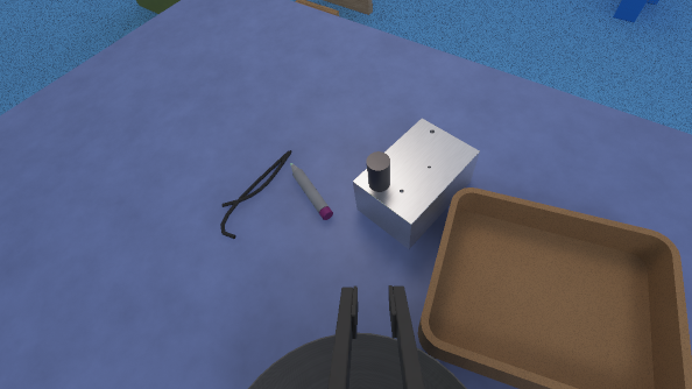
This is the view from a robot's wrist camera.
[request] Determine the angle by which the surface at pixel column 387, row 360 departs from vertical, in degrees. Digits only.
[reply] 26
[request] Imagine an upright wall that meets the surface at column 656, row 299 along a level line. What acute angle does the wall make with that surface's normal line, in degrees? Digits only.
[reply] 90
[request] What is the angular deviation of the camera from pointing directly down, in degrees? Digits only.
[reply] 33
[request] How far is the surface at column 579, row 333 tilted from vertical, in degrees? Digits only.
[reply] 90
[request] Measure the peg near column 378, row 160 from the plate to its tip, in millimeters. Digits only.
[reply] 48
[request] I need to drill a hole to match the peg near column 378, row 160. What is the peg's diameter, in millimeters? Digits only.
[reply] 30
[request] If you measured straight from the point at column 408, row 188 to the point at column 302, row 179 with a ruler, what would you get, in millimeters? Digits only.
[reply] 182
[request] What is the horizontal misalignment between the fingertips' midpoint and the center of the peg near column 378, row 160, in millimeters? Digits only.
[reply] 238
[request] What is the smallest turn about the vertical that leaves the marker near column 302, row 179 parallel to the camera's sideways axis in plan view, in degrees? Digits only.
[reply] 58
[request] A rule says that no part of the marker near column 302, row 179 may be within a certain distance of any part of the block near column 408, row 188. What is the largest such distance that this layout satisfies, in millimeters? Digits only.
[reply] 37
